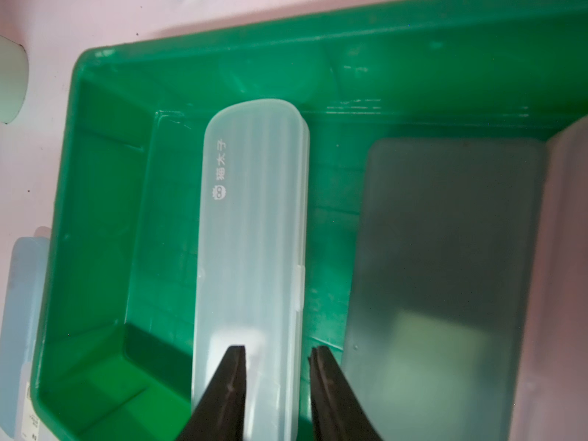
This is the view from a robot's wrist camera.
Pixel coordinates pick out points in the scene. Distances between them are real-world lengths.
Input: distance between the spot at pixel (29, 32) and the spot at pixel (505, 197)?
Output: 0.550m
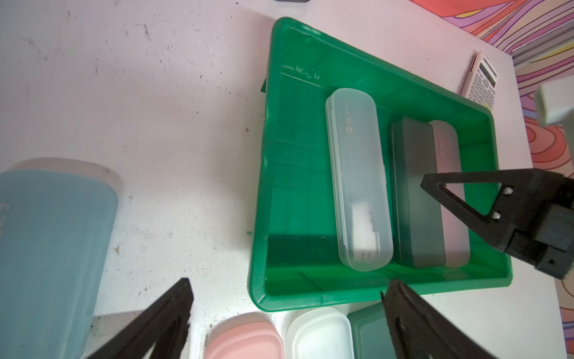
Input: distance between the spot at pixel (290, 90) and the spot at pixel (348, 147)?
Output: 0.101m
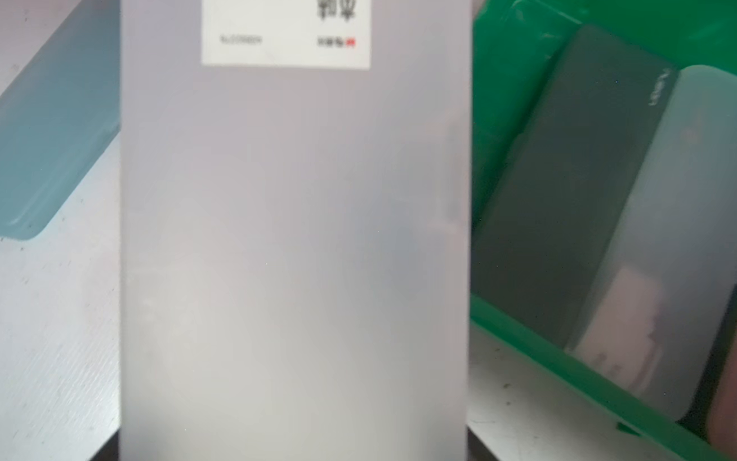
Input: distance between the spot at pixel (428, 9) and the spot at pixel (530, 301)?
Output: 0.194m
